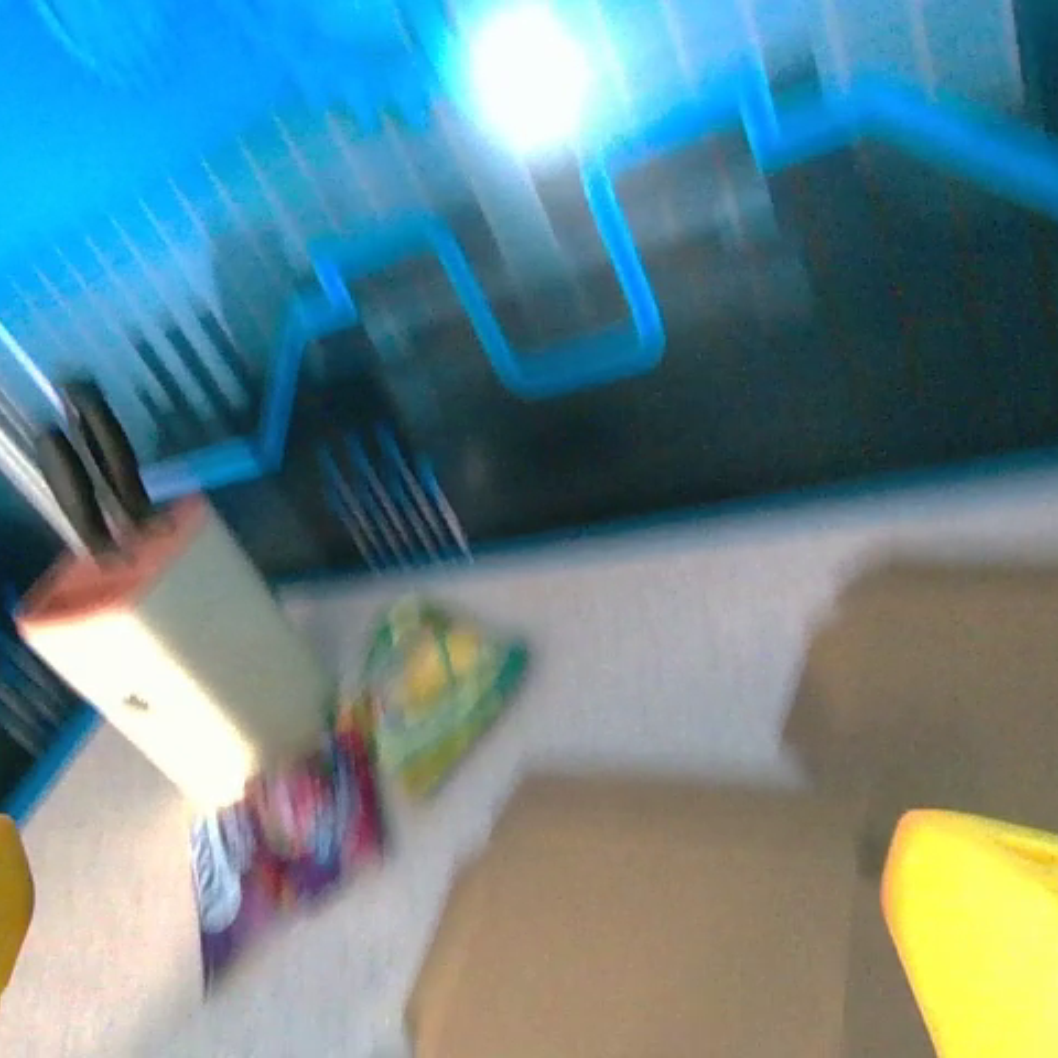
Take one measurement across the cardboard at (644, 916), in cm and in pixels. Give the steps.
True size: about 21.8 cm
Endpoints: (444, 916), (849, 916)
Size in pixels = 849 - 444 = 405 px
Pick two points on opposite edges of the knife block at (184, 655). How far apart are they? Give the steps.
True size: about 15.2 cm
Endpoints: (101, 713), (272, 595)
Size in pixels = sqrt((272 - 101)^2 + (713 - 595)^2) = 208 px
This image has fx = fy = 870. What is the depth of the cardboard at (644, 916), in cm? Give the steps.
Depth = focal length * true size / size in pixels = 870 * 21.8 / 405 = 46.8 cm
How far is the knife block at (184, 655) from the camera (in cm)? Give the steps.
Depth = focal length * true size / size in pixels = 870 * 15.2 / 208 = 63.6 cm
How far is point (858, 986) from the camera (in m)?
0.374
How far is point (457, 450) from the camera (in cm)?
72.7
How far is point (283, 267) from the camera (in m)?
0.668
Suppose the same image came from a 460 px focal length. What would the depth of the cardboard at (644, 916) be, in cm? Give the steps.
Depth = focal length * true size / size in pixels = 460 * 21.8 / 405 = 24.8 cm
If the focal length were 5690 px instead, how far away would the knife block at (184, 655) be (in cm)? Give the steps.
Depth = focal length * true size / size in pixels = 5690 * 15.2 / 208 = 415.8 cm
